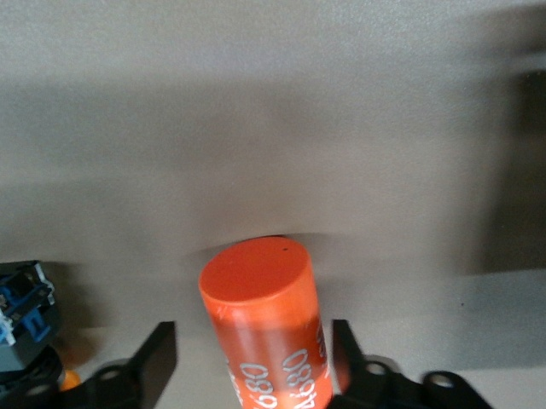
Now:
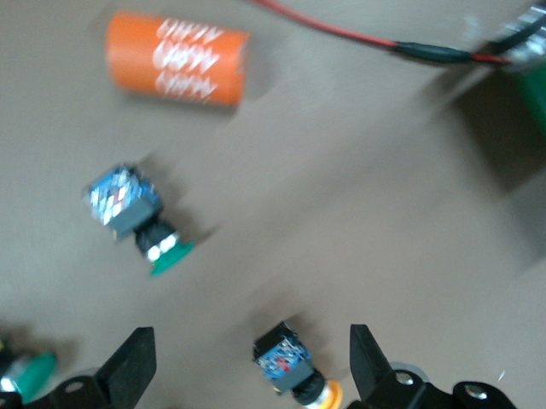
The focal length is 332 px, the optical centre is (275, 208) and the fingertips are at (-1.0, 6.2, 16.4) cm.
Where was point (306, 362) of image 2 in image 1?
[15, 350]
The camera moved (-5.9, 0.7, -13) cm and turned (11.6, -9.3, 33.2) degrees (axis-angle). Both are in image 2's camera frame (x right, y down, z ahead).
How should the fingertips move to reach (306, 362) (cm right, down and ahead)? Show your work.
In image 1: (15, 350)
Lens distortion: small
Without the rotation = (15, 350) rotated by (-11.6, 9.3, -33.2) degrees = (200, 536)
Disparity in y = 536 - 362 = 174 px
Pixels from centre = 536 - 208 = 328 px
Depth = (focal length * move down - pixels from centre * move ahead) / disparity = (332 * 0.7 - 328 * (-13)) / 174 = (232.4 - (-4264)) / 174 = 4496.4 / 174 = 25.8 cm
Right of the camera = (x - centre x) * depth / focal length = (306 - 275) * 25.8 / 332 = 2.4 cm
Down from the camera = (y - centre y) * depth / focal length = (362 - 208) * 25.8 / 332 = 12.0 cm
From the fingertips = (right, down, depth) - fingertips = (2.4, 12.0, 25.8) - (-1.0, 6.2, 16.4) = (3.4, 5.8, 9.4) cm
Between the fingers? no
